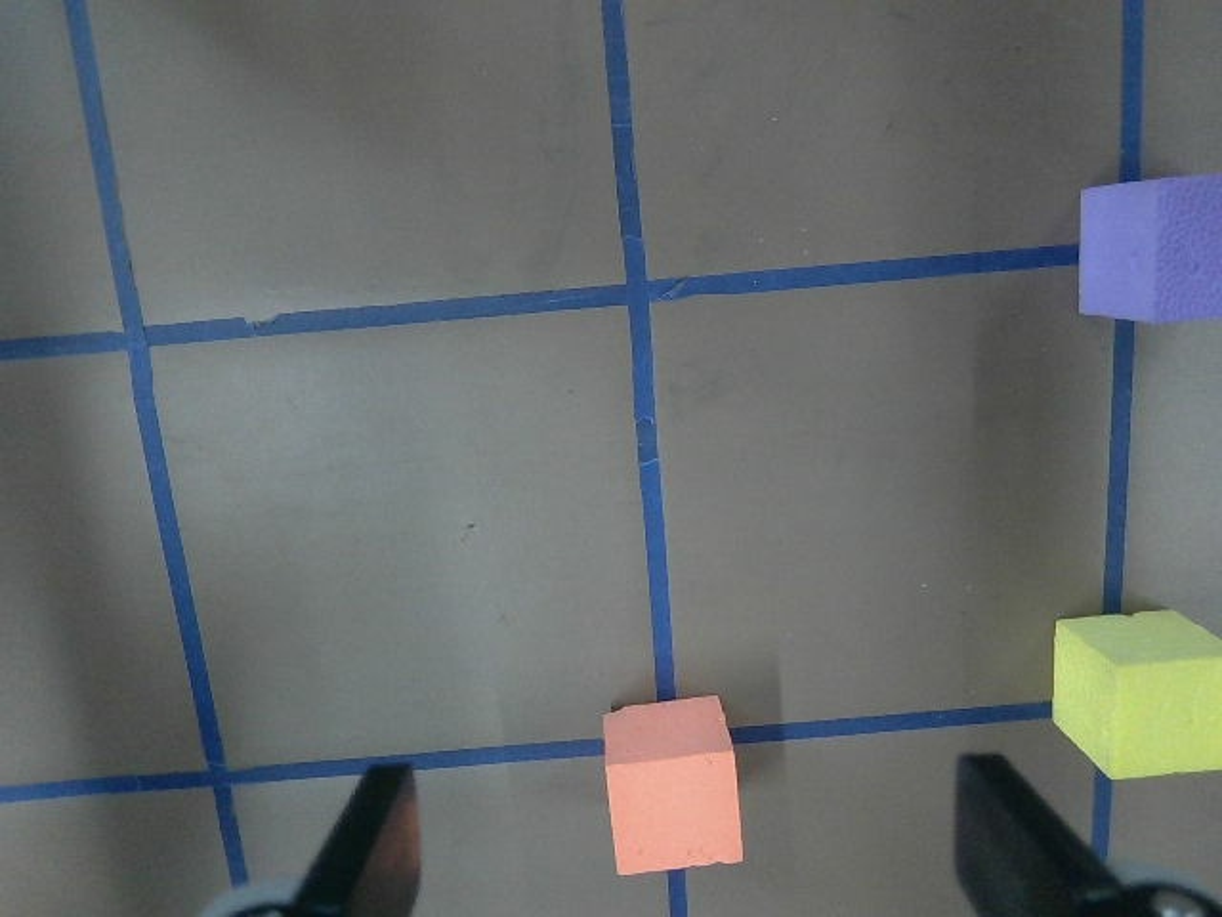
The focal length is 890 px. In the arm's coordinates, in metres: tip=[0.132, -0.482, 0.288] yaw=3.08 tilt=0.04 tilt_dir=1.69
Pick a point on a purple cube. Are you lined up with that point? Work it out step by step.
Purple cube: pixel (1152, 234)
Where the gripper would land: (635, 486)
Error right in the image: about 0.214 m
Error up in the image: about 0.114 m
Image right, in the arm's axes = (cos(yaw), sin(yaw)) = (cos(3.08), sin(3.08)) = (-0.998, 0.062)
Image up, in the arm's axes = (-sin(yaw), cos(yaw)) = (-0.062, -0.998)
Move = error right * image right + error up * image up = 0.214 * (-0.998, 0.062) + 0.114 * (-0.062, -0.998) = (-0.221, -0.101) m
Target = tip + move = (0.132, -0.482) + (-0.221, -0.101) = (-0.089, -0.583) m
Distance to move = sqrt((-0.221)^2 + (-0.101)^2) = 0.243 m
Lined up (within 0.02 m)? 0.243 >= 0.02, so no
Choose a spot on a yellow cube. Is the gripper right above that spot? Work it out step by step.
Yellow cube: pixel (1135, 677)
Where the gripper would land: (635, 486)
Error right in the image: about 0.228 m
Error up in the image: about -0.085 m
Image right, in the arm's axes = (cos(yaw), sin(yaw)) = (cos(3.08), sin(3.08)) = (-0.998, 0.062)
Image up, in the arm's axes = (-sin(yaw), cos(yaw)) = (-0.062, -0.998)
Move = error right * image right + error up * image up = 0.228 * (-0.998, 0.062) + (-0.085) * (-0.062, -0.998) = (-0.222, 0.099) m
Target = tip + move = (0.132, -0.482) + (-0.222, 0.099) = (-0.090, -0.383) m
Distance to move = sqrt((-0.222)^2 + 0.099^2) = 0.243 m
Lined up (within 0.02 m)? 0.243 >= 0.02, so no
